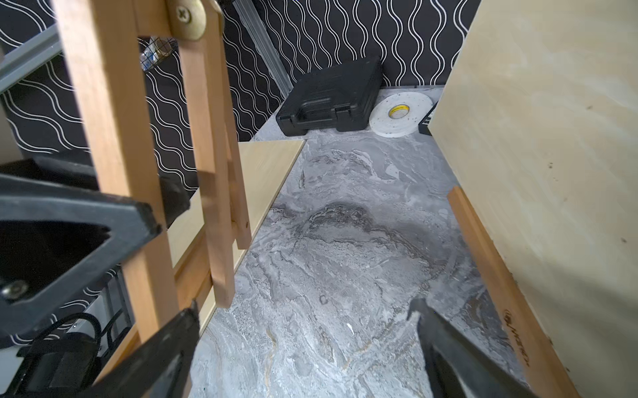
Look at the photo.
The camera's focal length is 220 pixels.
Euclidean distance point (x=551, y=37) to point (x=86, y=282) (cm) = 33.2
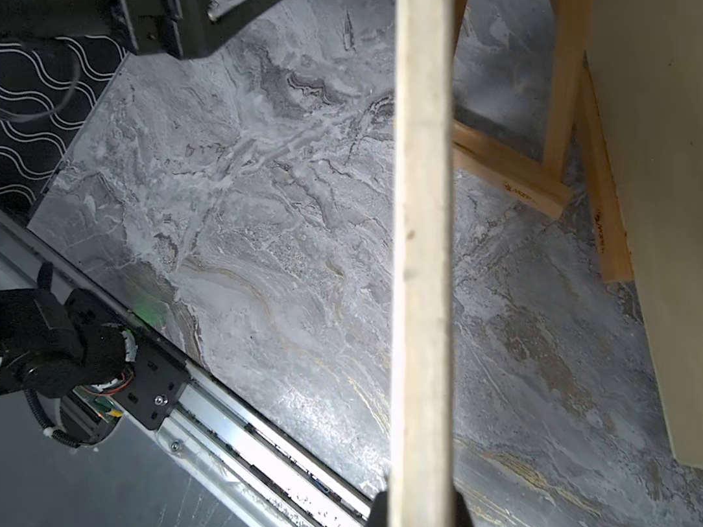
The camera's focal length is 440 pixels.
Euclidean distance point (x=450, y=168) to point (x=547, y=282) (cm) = 39.5
